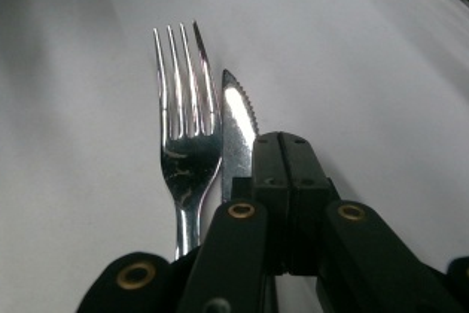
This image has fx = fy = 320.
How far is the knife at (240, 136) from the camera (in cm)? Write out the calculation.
Real size ≈ 1.0 cm
Opposite edges: (222, 136), (255, 136)
Size in the image = 255 - 222 = 33 px
Depth = focal length × real size / size in the image = 320 × 1.0 / 33 = 9.7 cm
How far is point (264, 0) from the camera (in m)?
0.15
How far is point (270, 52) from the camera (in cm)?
13.5
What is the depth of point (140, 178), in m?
0.12
